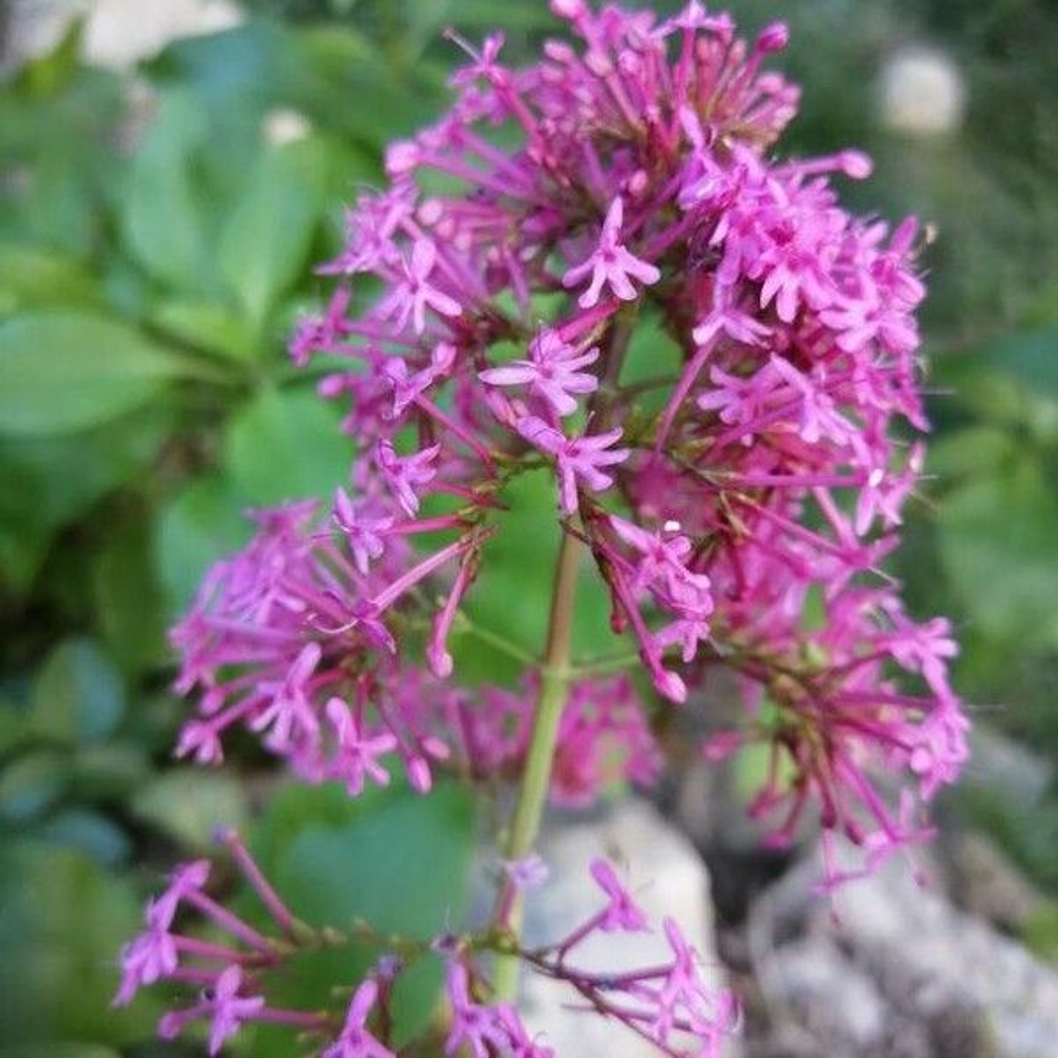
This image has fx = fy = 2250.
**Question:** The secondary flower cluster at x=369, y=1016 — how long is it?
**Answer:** 2.1 inches.

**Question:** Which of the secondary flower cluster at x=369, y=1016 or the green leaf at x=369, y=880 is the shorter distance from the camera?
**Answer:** The secondary flower cluster.

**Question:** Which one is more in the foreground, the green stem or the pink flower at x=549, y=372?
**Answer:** The pink flower.

